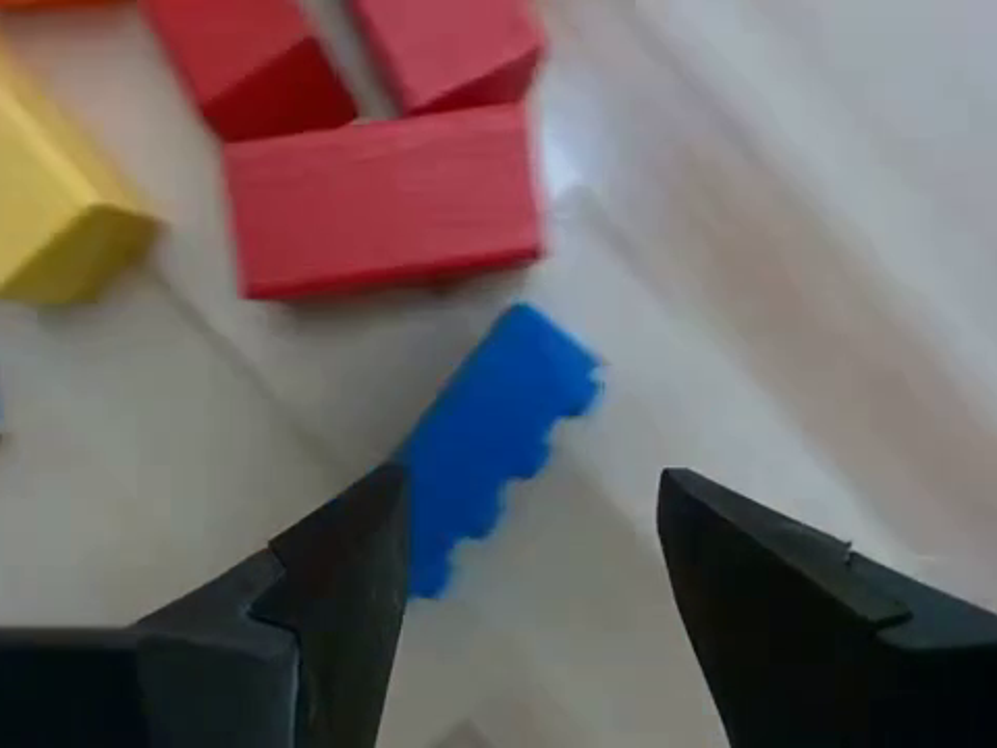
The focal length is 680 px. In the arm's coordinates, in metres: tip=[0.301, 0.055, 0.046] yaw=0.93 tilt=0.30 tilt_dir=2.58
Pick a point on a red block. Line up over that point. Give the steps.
Red block: at (383, 202)
Where the gripper would land: (537, 469)
Error right in the picture ≈ -0.029 m
Error up in the picture ≈ 0.051 m
Picture right, in the arm's axes = (cos(yaw), sin(yaw)) = (cos(0.93), sin(0.93)) = (0.598, 0.802)
Picture up, in the arm's axes = (-sin(yaw), cos(yaw)) = (-0.802, 0.598)
Move = error right · picture right + error up · picture up = -0.029 · (0.598, 0.802) + 0.051 · (-0.802, 0.598) = (-0.058, 0.007) m
Target = tip + move = (0.301, 0.055) + (-0.058, 0.007) = (0.243, 0.062) m
Distance to move = √((-0.058)² + 0.007²) = 0.058 m
Lined up before moving (within 0.02 m)? 0.058 ≥ 0.02, so no
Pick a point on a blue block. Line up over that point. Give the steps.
Blue block: at (501, 468)
Where the gripper would land: (537, 469)
Error right in the picture ≈ -0.006 m
Error up in the picture ≈ 0.000 m
Picture right, in the arm's axes = (cos(yaw), sin(yaw)) = (cos(0.93), sin(0.93)) = (0.598, 0.802)
Picture up, in the arm's axes = (-sin(yaw), cos(yaw)) = (-0.802, 0.598)
Move = error right · picture right + error up · picture up = -0.006 · (0.598, 0.802) + 0.000 · (-0.802, 0.598) = (-0.004, -0.005) m
Target = tip + move = (0.301, 0.055) + (-0.004, -0.005) = (0.297, 0.050) m
Distance to move = √((-0.004)² + (-0.005)²) = 0.006 m
Lined up before moving (within 0.02 m)? 0.006 < 0.02, so yes
